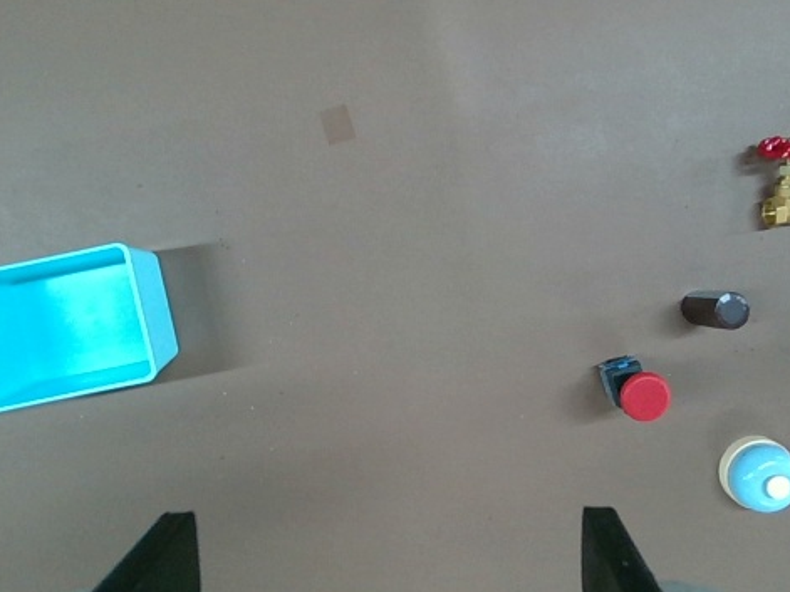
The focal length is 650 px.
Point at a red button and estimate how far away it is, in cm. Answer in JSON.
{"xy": [648, 393], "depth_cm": 50.2}
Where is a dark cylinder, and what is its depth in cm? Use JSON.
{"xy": [710, 309], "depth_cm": 52.2}
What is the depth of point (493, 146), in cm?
55.8
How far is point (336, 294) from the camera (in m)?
0.564
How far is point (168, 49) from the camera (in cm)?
54.6
